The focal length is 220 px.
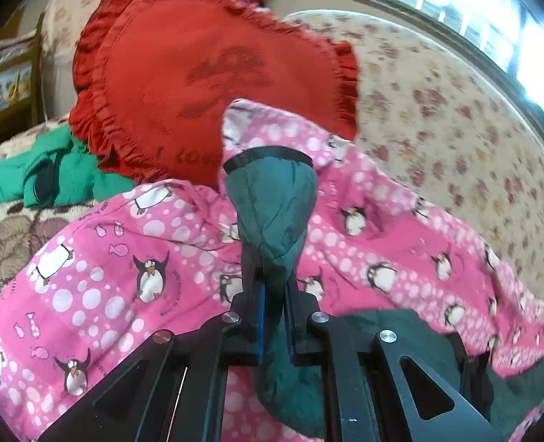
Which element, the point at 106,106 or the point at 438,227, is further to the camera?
the point at 438,227

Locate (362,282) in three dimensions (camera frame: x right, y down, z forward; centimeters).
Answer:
(13.8, 9.4, 31.0)

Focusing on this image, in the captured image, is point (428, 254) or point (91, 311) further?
point (428, 254)

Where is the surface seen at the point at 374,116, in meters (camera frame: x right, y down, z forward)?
(0.178, -0.183, 0.327)

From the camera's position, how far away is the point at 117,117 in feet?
0.569

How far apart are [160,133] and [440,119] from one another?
432mm

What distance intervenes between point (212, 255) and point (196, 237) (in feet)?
0.112

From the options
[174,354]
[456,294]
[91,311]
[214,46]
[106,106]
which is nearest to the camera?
[174,354]

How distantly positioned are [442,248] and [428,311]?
0.375 feet

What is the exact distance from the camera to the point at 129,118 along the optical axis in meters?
0.180

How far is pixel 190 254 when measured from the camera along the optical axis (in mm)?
237

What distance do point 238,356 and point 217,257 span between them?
0.679ft

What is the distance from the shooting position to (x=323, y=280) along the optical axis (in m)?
0.324

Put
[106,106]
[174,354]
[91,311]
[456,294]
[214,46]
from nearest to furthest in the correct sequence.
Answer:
[174,354], [91,311], [106,106], [214,46], [456,294]

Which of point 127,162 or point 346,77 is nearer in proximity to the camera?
point 127,162

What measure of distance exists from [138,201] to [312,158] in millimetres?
210

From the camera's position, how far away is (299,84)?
0.857ft

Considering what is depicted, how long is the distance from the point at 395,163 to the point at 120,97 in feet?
1.326

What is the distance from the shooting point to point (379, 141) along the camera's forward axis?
0.335 meters

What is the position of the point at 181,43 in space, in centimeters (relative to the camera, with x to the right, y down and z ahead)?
(-10.0, -19.6, 17.1)

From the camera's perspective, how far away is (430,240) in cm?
28.8

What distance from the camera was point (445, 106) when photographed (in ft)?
0.878

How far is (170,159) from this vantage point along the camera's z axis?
21.5cm
